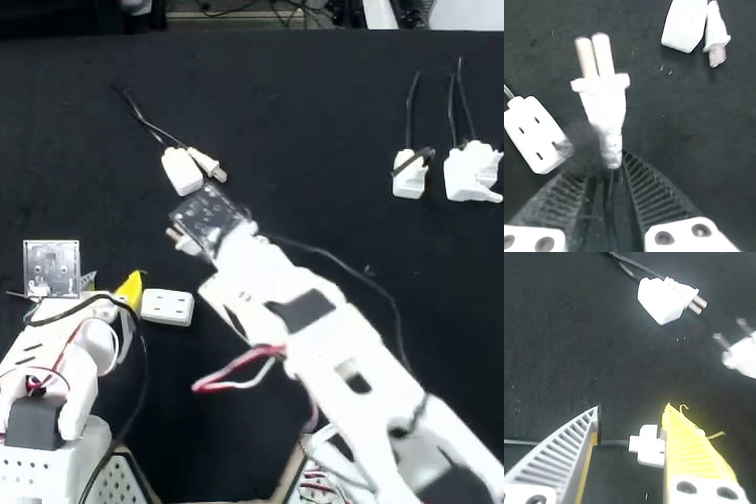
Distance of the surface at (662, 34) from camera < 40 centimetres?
Yes.
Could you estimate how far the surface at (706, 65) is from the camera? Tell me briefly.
Somewhere near 21.3 centimetres.
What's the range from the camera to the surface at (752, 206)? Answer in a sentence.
It's about 19.6 centimetres away.
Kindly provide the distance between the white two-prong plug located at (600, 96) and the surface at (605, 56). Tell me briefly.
~1.5 centimetres
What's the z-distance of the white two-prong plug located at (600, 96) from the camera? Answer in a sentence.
The camera is 9.3 centimetres from the white two-prong plug located at (600, 96).
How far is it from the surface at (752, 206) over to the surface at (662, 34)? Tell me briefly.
Straight line: 16.4 centimetres.
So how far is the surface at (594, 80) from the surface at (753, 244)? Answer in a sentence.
I get 18.6 centimetres.
